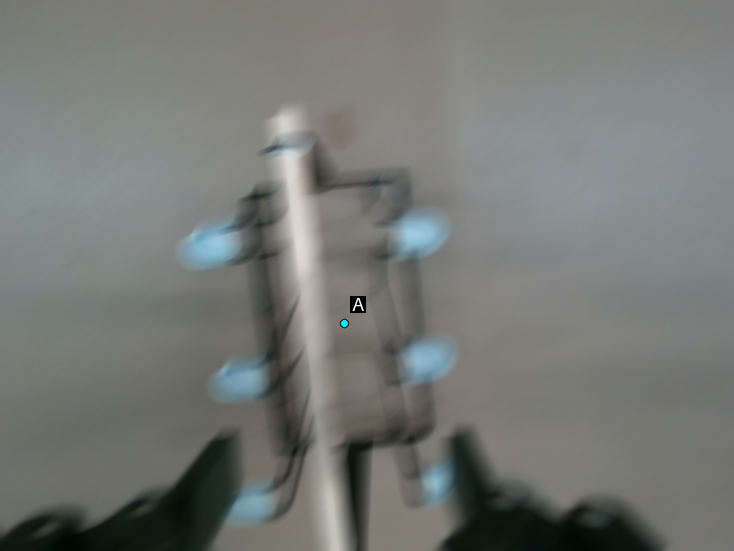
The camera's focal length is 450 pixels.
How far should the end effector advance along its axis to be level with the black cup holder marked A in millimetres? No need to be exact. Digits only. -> 222
